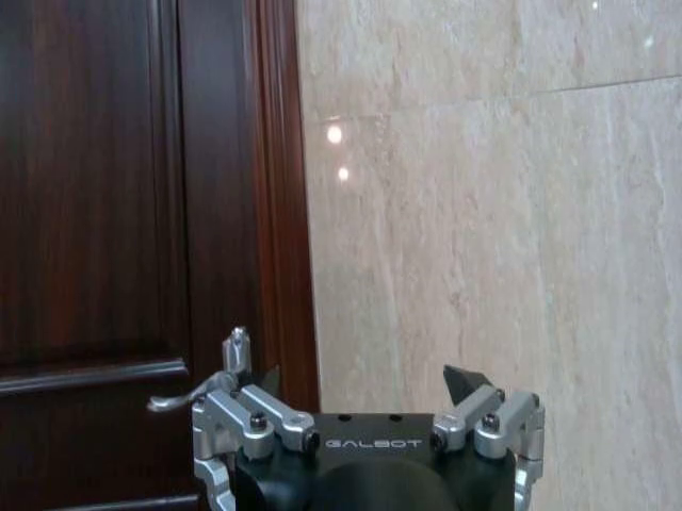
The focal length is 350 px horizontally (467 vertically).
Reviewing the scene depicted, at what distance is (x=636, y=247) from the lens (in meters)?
0.38

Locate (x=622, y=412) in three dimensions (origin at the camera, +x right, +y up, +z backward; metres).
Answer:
(0.299, -0.123, -0.369)

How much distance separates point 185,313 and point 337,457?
0.42 m

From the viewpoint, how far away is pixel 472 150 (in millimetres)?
387

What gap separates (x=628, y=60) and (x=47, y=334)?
79.7 centimetres

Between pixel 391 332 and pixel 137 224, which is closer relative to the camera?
pixel 391 332

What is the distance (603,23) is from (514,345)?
0.29 metres

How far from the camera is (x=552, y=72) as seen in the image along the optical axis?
38.6 centimetres

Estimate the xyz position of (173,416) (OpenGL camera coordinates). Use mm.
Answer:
(-241, -166, -486)

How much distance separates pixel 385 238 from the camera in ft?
1.27

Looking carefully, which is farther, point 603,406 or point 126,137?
point 126,137

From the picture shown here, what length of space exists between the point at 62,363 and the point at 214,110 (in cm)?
35.5

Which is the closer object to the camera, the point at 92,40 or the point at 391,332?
the point at 391,332

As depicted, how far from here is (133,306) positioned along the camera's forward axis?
19.60 inches

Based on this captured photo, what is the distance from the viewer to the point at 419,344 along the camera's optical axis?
15.02 inches

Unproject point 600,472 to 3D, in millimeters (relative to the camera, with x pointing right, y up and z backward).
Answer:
(274, -171, -368)

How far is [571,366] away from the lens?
373 millimetres

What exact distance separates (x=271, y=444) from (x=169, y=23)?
1.779 feet

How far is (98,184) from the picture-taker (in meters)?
0.51

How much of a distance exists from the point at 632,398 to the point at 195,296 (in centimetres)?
54.0

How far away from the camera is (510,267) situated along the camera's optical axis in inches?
14.96
